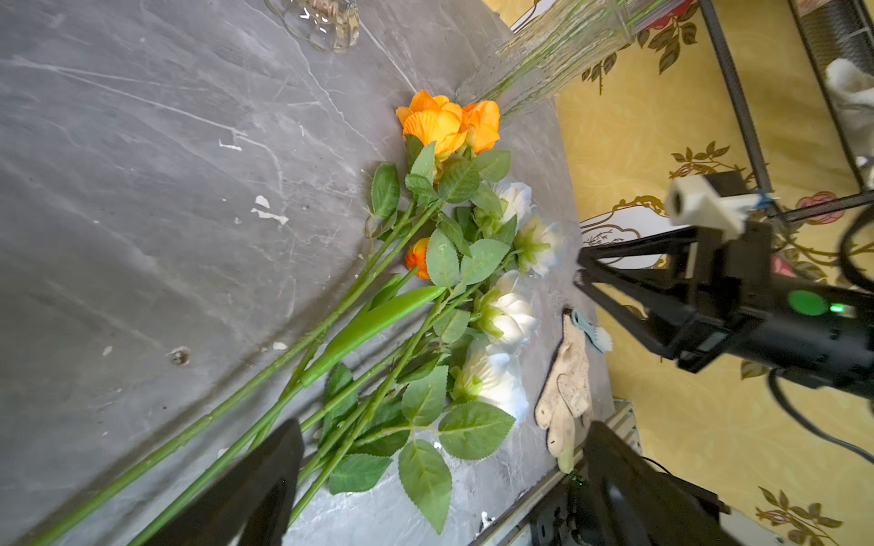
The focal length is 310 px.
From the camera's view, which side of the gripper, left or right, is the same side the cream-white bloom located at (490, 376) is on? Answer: Right.
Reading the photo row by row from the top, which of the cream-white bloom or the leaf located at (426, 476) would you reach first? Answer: The cream-white bloom.
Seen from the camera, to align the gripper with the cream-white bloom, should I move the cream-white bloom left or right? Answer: Left.
